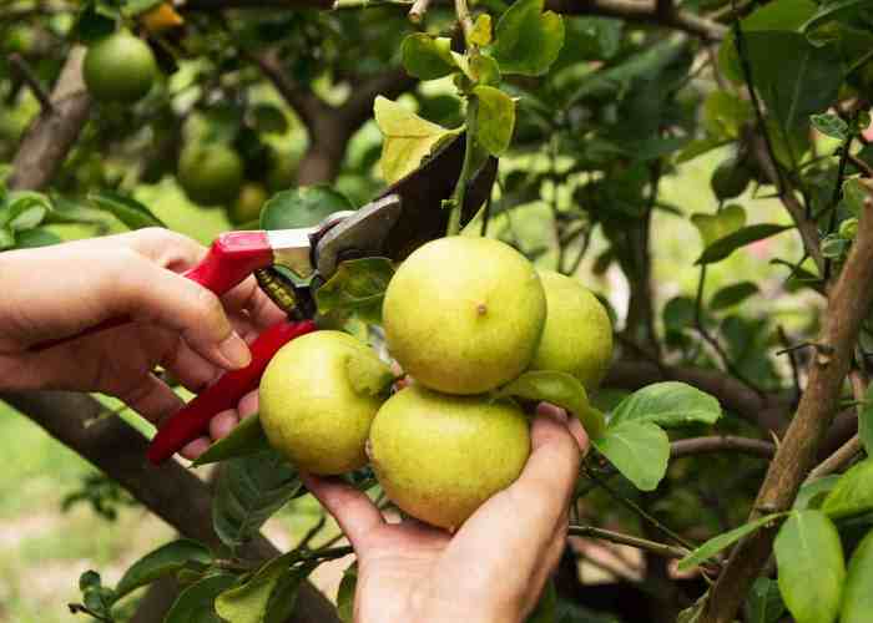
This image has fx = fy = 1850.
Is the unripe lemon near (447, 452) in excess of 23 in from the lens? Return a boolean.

true

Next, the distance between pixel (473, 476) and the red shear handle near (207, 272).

8.2 in

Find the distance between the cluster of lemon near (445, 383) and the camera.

30.3 in

